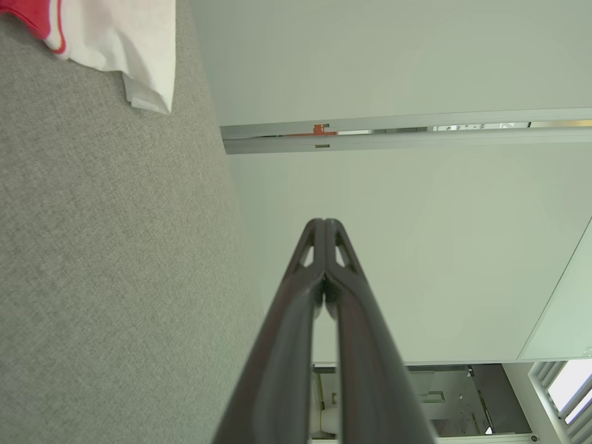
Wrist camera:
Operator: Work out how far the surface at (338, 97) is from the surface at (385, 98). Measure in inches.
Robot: 4.1 in
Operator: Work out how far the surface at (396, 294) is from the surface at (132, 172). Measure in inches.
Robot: 36.0 in
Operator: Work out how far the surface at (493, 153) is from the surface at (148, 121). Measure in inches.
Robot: 29.1 in
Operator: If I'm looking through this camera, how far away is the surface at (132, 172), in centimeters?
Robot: 21.5 cm
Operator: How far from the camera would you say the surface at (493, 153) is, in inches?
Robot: 26.8 in
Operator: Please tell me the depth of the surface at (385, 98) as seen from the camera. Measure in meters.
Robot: 0.644 m
